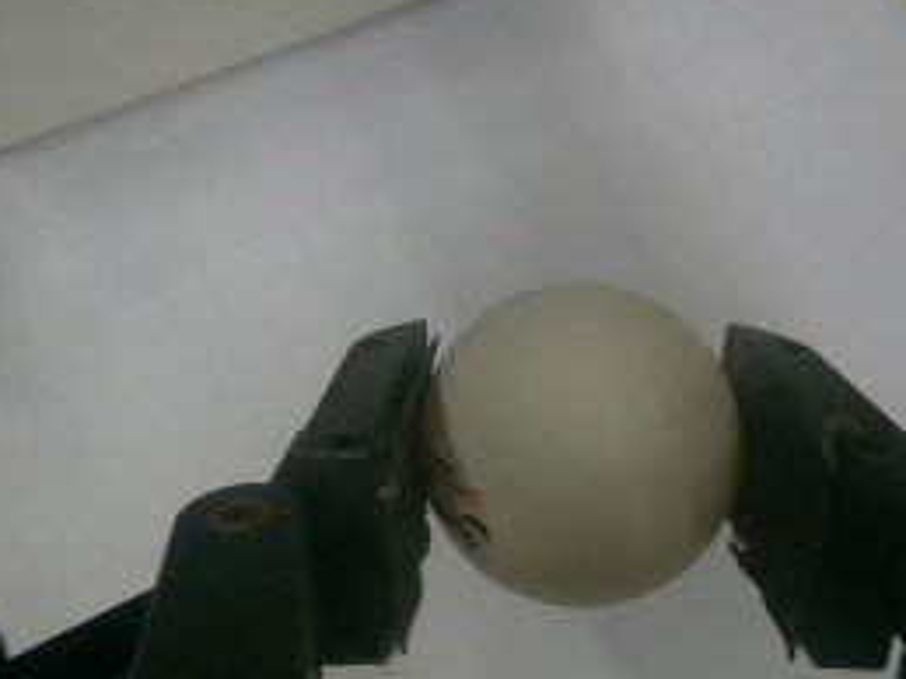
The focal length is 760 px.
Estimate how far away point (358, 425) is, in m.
0.079
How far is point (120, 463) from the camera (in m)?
0.243
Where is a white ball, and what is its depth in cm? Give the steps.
Location: (575, 442)
Opposite edges: (580, 285), (580, 607)
Span in the image = 607 - 285 = 322 px
Actual span ≈ 3.9 cm
Depth = focal length × actual span / span in the image = 760 × 3.9 / 322 = 9.2 cm
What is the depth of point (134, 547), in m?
0.239
